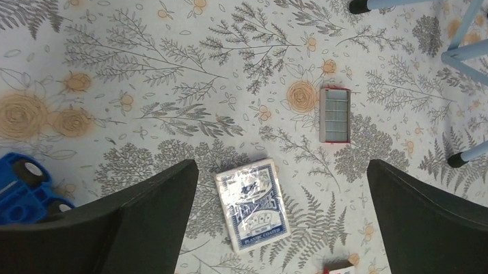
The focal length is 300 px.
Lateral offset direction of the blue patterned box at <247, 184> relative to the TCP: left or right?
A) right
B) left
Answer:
B
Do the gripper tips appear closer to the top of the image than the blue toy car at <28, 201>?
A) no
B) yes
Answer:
B
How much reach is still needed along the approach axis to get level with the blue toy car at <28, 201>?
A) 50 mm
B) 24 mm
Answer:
B
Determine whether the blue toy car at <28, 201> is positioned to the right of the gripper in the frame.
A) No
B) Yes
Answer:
A
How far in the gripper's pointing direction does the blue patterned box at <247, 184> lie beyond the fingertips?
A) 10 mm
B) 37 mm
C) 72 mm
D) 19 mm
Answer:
C
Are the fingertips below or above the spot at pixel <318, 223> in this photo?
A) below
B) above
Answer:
B
